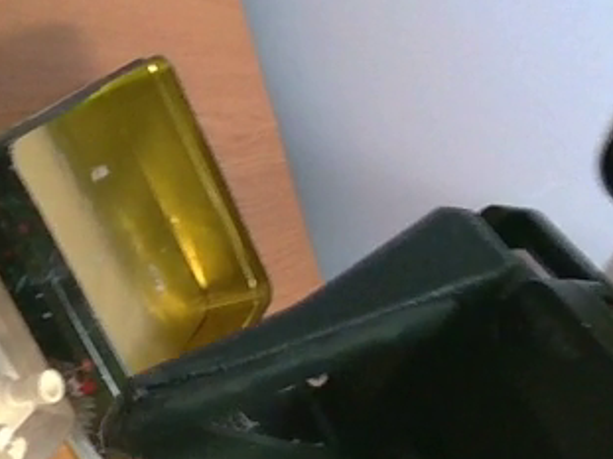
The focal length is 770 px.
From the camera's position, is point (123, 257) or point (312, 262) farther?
point (312, 262)

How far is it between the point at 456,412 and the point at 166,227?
14.04 inches

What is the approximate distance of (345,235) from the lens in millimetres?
787

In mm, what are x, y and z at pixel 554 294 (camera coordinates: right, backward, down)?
(45, -145, 12)

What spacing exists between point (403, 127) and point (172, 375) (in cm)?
66.3

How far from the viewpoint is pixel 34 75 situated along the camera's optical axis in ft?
1.372

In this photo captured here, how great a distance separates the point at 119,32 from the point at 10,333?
265 mm

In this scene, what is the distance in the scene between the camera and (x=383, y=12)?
75.2 centimetres

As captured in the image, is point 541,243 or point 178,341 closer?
point 541,243

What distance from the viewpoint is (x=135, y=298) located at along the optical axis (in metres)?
0.447

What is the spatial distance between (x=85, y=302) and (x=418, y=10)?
51.7cm

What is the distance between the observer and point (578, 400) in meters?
0.141

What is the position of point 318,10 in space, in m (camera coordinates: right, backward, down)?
(0.010, -0.772, -0.216)

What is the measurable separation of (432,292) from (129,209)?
0.352 metres

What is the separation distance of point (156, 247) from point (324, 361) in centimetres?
36.7

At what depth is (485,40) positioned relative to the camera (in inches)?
28.53

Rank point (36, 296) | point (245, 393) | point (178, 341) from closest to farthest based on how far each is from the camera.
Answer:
point (245, 393)
point (36, 296)
point (178, 341)

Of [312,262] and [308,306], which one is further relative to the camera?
[312,262]

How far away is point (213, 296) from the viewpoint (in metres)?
0.510

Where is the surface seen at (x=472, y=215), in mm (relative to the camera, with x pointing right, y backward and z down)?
(32, -155, -3)

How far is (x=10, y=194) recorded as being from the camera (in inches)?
12.22

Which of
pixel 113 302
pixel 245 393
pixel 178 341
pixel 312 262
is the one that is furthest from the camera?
pixel 312 262

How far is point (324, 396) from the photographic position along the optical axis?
16.6 centimetres
